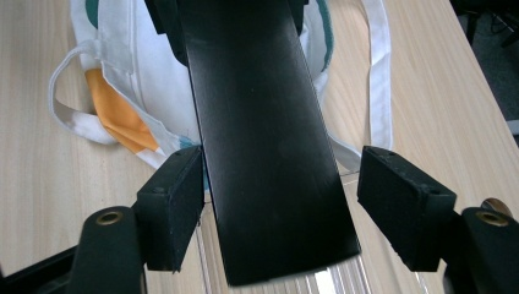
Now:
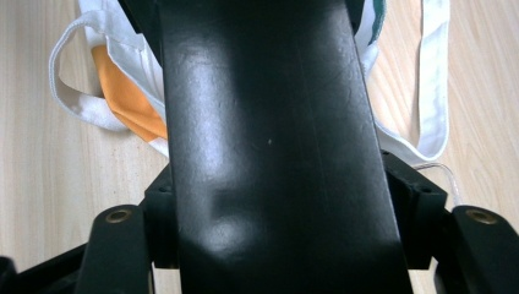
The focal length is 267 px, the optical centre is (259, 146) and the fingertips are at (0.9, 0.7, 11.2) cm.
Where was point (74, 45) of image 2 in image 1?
[66, 68]
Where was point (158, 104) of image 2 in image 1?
[149, 119]
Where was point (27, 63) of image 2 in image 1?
[21, 83]
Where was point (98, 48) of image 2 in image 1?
[91, 71]
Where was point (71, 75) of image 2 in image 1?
[63, 94]
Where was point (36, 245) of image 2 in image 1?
[24, 252]
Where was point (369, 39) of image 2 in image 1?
[322, 68]
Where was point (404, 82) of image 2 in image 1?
[357, 103]
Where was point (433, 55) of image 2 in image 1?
[380, 80]
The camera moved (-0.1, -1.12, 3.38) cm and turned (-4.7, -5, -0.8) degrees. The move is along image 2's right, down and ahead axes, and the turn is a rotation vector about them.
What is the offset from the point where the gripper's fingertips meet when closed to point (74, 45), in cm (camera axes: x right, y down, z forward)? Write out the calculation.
In image 1: (66, 68)
Lens distortion: small
Without the rotation = (66, 68) rotated by (4.7, 5, 0.8) degrees = (96, 46)
Parallax in x = 96 - 74 = 22 px
Pixels from centre = 96 - 259 = -163 px
Depth = (focal length * move right - pixels from centre * move ahead) / parallax = (267 * (-0.1) - (-163) * 3.38) / 22 = (-26.7 - (-550.94)) / 22 = 524.24 / 22 = 23.8 cm
Right of the camera ~ -16.7 cm
Down from the camera ~ -9.1 cm
Offset = (right, down, depth) - fingertips = (-16.7, -9.1, 23.8) - (0.9, 0.7, 11.2) = (-17.6, -9.8, 12.6) cm
Would the fingertips close on that exact spot? no
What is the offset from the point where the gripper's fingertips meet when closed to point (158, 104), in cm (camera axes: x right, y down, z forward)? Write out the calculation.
In image 1: (149, 119)
Lens distortion: small
Without the rotation = (149, 119) rotated by (4.7, 5, 0.8) degrees = (175, 96)
Parallax in x = 175 - 158 = 17 px
Pixels from centre = 175 - 259 = -84 px
Depth = (focal length * move right - pixels from centre * move ahead) / parallax = (267 * (-0.1) - (-84) * 3.38) / 17 = (-26.7 - (-283.92)) / 17 = 257.22 / 17 = 15.1 cm
Right of the camera = (x - centre x) * depth / focal length = (158 - 259) * 15.1 / 267 = -5.7 cm
Down from the camera = (y - centre y) * depth / focal length = (104 - 146) * 15.1 / 267 = -2.4 cm
Offset = (right, down, depth) - fingertips = (-5.7, -2.4, 15.1) - (0.9, 0.7, 11.2) = (-6.6, -3.1, 3.9) cm
Would the fingertips close on that exact spot? no
